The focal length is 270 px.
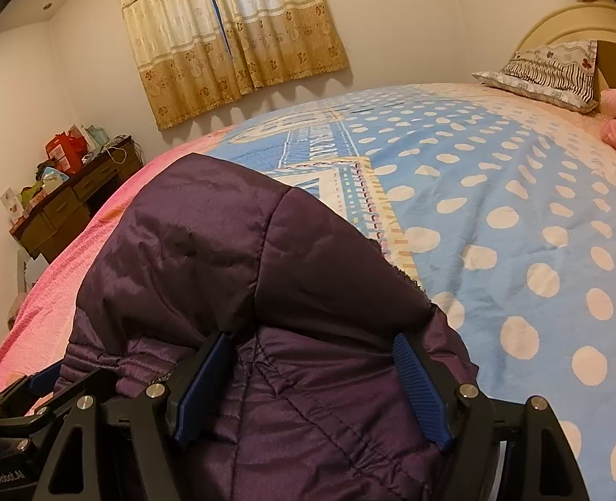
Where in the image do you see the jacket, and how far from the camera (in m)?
(230, 253), 0.104 m

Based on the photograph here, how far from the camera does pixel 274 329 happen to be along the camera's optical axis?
10.8 cm

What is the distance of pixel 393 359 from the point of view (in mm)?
102

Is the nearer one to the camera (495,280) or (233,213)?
(233,213)

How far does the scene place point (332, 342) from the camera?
0.104m

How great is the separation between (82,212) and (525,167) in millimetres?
1813

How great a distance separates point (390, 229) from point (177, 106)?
187.4 cm

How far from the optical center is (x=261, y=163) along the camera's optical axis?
42.4 centimetres

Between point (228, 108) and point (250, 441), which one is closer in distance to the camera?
point (250, 441)

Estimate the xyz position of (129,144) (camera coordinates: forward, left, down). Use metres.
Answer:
(1.600, 1.339, -0.818)

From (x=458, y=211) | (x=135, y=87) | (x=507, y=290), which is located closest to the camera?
(x=507, y=290)

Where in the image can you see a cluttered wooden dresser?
(71,201)

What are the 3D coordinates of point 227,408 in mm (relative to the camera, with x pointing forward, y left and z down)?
(87, 31, 59)

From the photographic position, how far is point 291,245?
0.339ft

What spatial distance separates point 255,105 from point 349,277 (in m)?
1.797

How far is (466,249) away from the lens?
0.165 meters

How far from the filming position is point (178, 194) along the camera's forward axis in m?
0.124

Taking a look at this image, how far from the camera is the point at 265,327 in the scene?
10.8 cm

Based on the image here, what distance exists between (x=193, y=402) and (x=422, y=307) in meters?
0.096
